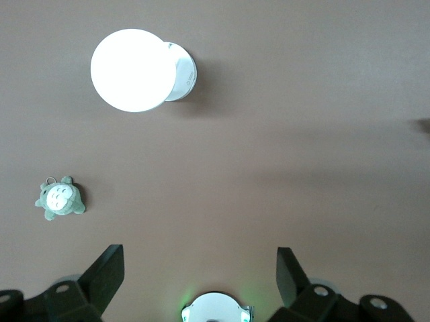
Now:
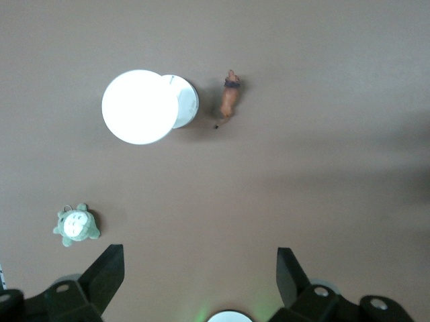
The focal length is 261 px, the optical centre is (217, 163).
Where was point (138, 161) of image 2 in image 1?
[128, 134]
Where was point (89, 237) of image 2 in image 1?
[73, 211]
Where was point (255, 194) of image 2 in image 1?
[250, 176]
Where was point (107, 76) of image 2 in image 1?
[98, 40]
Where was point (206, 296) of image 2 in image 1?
[193, 276]
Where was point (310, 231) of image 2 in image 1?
[303, 216]
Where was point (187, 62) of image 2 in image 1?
[186, 30]
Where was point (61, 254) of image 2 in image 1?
[43, 228]
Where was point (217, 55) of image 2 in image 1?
[219, 24]
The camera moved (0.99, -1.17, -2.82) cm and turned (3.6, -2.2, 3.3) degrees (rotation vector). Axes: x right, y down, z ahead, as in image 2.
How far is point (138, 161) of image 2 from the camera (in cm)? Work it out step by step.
Match in image 1: (128, 134)
Lens distortion: small
With the camera's turn undone = (128, 134) rotated by (-3.6, 2.2, -3.3) degrees = (138, 156)
Parallax in y = 156 - 161 = -5 px, too small to triangulate
Depth ≈ 64.3 cm
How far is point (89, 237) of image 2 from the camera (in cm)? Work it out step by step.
Match in image 1: (73, 211)
Lens distortion: small
With the camera's turn undone = (73, 211) rotated by (-3.6, 2.2, -3.3) degrees = (87, 235)
Parallax in x = 87 - 89 = -2 px, too small to triangulate
Depth ≈ 66.8 cm
